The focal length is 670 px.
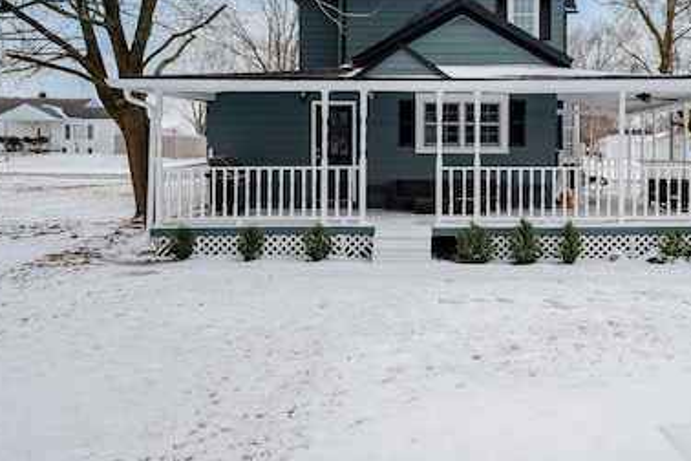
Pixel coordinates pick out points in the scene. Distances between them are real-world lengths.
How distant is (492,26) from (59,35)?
10562mm

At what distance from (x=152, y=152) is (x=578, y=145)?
9.58 meters

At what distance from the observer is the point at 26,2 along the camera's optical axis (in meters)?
16.1

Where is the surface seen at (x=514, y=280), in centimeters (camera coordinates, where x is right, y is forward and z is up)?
(248, 964, -74)

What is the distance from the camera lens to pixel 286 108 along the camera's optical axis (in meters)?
14.9

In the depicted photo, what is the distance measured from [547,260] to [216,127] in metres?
7.94

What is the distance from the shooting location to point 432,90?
1128 centimetres

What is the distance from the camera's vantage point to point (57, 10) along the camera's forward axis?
49.9 ft

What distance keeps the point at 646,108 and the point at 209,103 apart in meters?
10.0

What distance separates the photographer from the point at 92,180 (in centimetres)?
3523

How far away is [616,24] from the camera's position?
24.8 m

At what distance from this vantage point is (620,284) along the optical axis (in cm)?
919

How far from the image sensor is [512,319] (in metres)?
7.52

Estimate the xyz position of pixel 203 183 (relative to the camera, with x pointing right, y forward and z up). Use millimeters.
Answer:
(-2426, 12062, 837)

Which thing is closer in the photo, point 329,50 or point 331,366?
point 331,366

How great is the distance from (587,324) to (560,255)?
4084 millimetres

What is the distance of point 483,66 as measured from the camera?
1365 centimetres

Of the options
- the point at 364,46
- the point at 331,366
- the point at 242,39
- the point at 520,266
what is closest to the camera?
the point at 331,366

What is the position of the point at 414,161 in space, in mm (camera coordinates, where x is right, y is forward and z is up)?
(1490, 14288, 1482)

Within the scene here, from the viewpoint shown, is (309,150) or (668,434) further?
(309,150)

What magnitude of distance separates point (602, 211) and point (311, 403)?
9208 mm

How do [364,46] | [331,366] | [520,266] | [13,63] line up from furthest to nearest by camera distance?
[13,63], [364,46], [520,266], [331,366]

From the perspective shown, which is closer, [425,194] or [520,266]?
[520,266]
